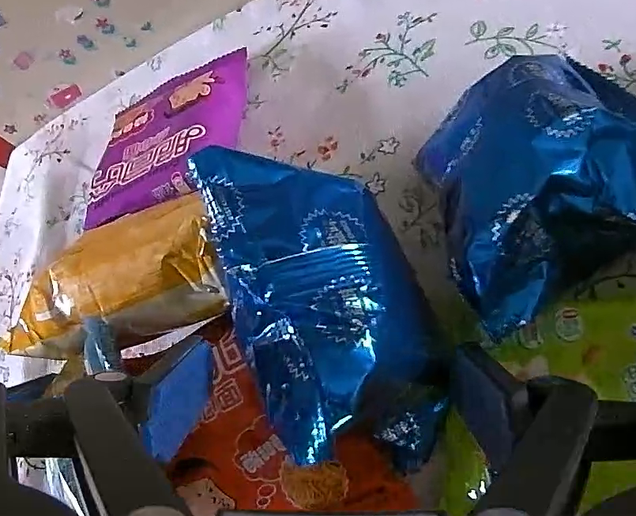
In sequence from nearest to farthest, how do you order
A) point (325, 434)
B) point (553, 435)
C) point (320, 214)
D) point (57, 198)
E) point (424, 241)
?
point (553, 435), point (325, 434), point (320, 214), point (424, 241), point (57, 198)

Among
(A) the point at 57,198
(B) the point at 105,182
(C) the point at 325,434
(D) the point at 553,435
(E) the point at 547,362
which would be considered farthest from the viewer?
(A) the point at 57,198

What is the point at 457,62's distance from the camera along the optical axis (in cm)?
23.1

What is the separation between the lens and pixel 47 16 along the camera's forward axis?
0.306 metres

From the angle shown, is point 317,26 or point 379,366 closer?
point 379,366

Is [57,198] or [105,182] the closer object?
[105,182]

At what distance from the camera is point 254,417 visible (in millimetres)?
177

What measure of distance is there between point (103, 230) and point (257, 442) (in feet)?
0.332

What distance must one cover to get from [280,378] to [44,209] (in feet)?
0.910

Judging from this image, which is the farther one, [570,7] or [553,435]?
[570,7]

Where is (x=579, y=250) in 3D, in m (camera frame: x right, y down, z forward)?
(0.070, -0.001, 0.147)

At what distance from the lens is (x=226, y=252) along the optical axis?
0.133m

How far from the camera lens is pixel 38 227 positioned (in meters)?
0.335

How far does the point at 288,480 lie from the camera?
17.2 cm

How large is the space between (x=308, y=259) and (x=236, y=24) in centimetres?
24.1

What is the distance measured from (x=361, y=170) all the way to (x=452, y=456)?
11.8cm

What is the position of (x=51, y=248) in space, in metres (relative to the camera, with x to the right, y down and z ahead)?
(-0.156, -0.004, 0.318)

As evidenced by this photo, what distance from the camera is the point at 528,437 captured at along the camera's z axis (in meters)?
0.076

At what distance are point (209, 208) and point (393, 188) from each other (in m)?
0.100

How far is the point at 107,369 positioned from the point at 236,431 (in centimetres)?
4.8

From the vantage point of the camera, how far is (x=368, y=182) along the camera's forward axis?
0.228m

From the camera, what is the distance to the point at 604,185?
13.6 centimetres

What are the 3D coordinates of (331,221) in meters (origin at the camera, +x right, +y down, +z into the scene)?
(0.003, -0.008, 0.135)
